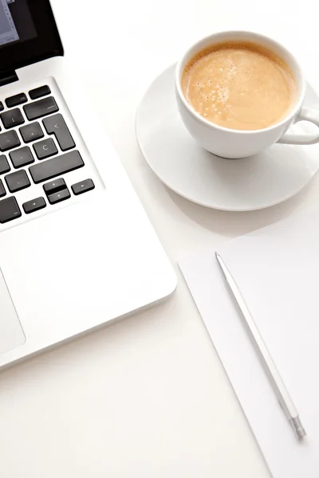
The distance of the black keyboard key located at (56, 166) from the cup rim located at (229, 129) is about 12.8 centimeters.
The distance of the coffee foam located at (239, 85) from the white pencil located at (265, 356) is about 19.4 centimeters.
In reality, the white pencil is 0.7 centimeters wide.
The width of the coffee foam is 8.3 centimeters.
The depth of the black keyboard key located at (56, 166) is 57.0 centimeters.
The real width of the cup rim is roughly 8.9 centimeters.
Measured along its longest side, the black keyboard key located at (56, 166) is about 3.8 centimeters.
From one end to the other, the white pencil is roughly 13.5 centimeters.
